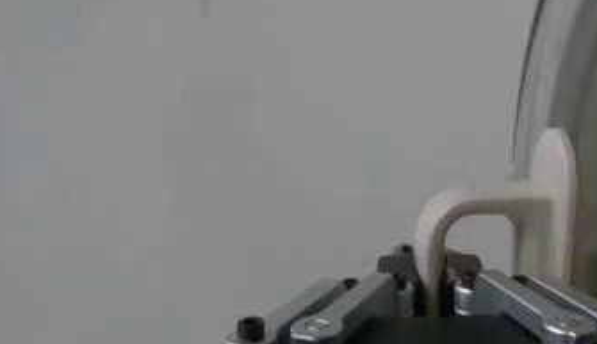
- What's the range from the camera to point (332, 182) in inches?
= 20.4
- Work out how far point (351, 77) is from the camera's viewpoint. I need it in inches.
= 19.8
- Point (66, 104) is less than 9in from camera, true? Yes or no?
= no
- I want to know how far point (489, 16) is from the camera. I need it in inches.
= 18.9
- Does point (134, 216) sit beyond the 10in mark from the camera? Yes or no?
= yes
